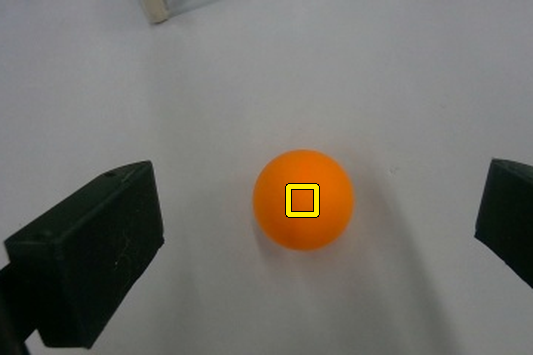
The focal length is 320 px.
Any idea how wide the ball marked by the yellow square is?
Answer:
0.038 metres
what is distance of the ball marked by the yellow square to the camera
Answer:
0.115 metres
